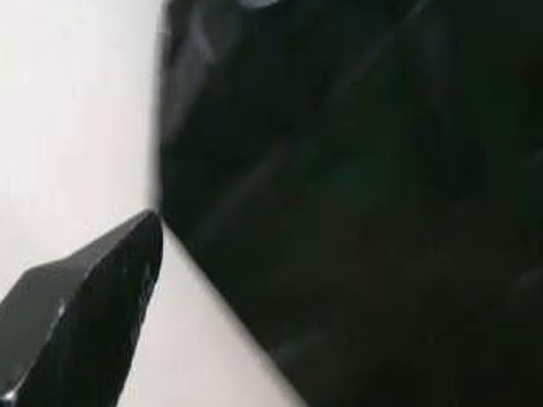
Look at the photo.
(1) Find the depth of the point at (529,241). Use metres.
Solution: 0.329 metres
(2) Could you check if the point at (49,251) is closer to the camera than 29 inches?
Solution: yes
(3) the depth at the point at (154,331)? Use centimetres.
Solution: 49.3 centimetres
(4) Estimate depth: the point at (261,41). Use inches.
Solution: 12.2 inches
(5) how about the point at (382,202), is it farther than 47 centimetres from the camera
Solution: no
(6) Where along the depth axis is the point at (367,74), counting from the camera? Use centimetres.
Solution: 31.2 centimetres
